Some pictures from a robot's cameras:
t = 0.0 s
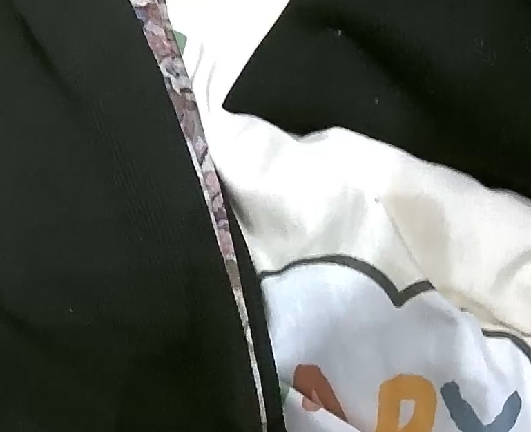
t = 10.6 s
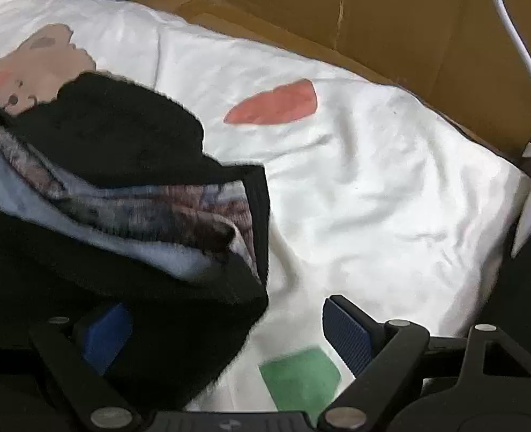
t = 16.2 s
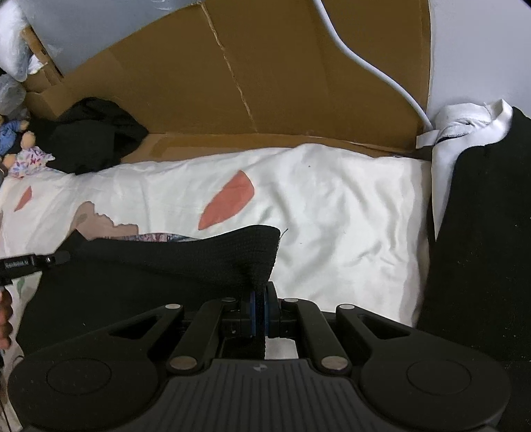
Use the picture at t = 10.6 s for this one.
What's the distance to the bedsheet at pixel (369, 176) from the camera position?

approx. 27.5cm

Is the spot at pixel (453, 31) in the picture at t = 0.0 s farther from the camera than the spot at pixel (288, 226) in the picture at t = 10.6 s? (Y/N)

N

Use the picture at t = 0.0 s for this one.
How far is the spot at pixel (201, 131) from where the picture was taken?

approx. 22.4cm

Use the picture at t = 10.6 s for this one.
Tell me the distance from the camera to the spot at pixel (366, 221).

approx. 25.9cm

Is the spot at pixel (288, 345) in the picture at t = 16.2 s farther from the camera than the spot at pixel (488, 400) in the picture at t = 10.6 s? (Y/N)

Y

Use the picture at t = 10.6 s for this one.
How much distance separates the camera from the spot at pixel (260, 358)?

approx. 21.0cm

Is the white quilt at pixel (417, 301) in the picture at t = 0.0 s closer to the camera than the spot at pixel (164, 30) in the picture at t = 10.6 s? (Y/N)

Y

